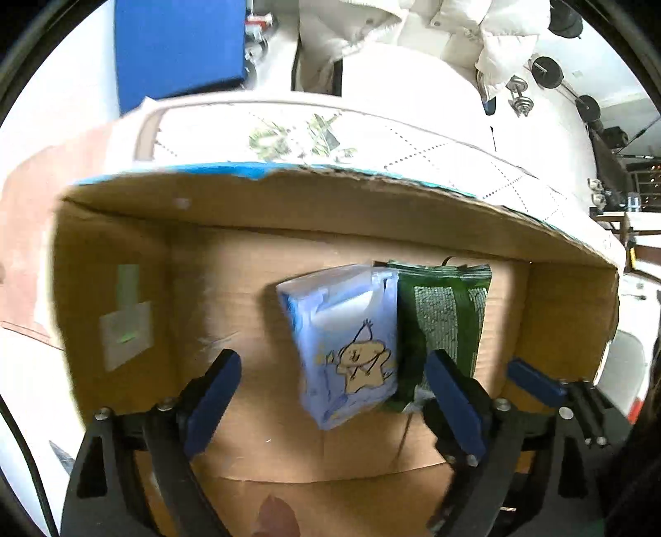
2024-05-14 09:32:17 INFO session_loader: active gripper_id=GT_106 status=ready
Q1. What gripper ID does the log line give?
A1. GT_106

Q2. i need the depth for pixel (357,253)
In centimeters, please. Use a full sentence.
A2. Relative to the camera, pixel (357,253) sits at a depth of 18.3 centimetres.

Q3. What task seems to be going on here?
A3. Packing or unpacking small packets

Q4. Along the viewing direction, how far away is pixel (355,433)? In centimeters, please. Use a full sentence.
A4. The camera sees pixel (355,433) at a depth of 19.8 centimetres.

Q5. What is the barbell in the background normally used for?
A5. It is normally used for lifting weights as exercise.

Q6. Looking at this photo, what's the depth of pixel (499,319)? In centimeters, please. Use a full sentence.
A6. Judging by eye, pixel (499,319) is 20.6 centimetres from the camera.

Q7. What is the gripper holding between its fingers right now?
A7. Nothing

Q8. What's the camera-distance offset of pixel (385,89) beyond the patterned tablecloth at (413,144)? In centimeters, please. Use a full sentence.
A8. In this image, pixel (385,89) is behind the patterned tablecloth at (413,144) by roughly 24.7 centimetres.

